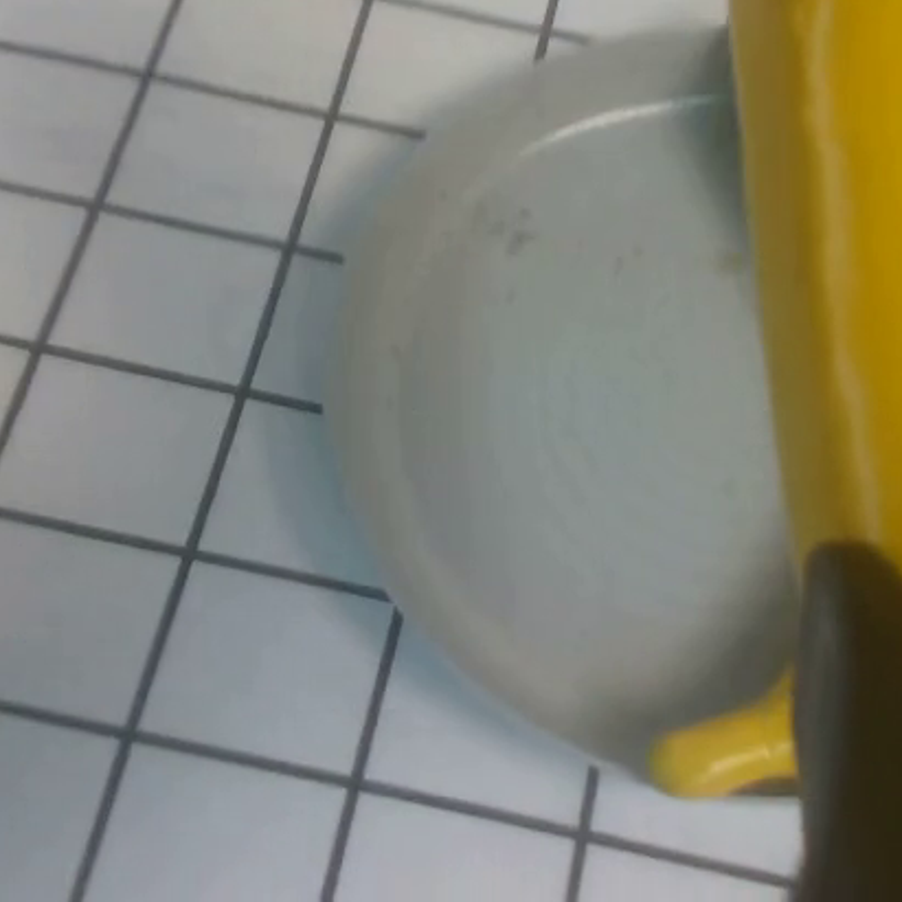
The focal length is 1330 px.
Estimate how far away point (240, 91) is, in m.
0.349
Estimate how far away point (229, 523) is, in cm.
30.3
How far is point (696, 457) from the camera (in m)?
0.313
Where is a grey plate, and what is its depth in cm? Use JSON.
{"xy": [549, 396], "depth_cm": 31.7}
